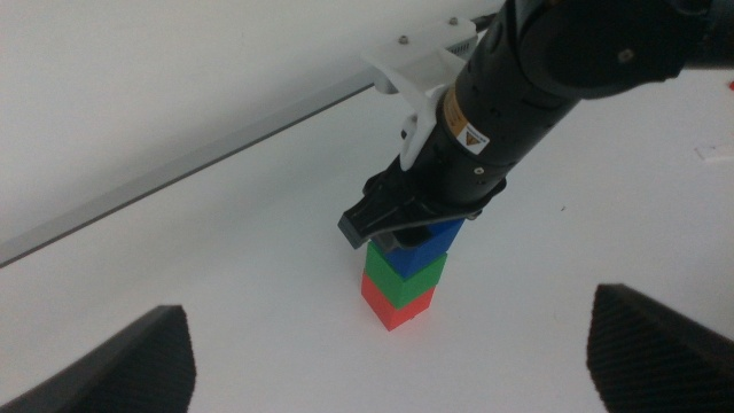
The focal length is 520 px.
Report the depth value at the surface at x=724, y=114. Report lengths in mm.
742 mm

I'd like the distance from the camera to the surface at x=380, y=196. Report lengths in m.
0.33 m

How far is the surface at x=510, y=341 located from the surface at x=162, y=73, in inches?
19 in

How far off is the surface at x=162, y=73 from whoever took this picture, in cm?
62 cm

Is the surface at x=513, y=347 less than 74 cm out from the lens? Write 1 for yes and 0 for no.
1

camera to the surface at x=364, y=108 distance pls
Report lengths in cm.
70 cm

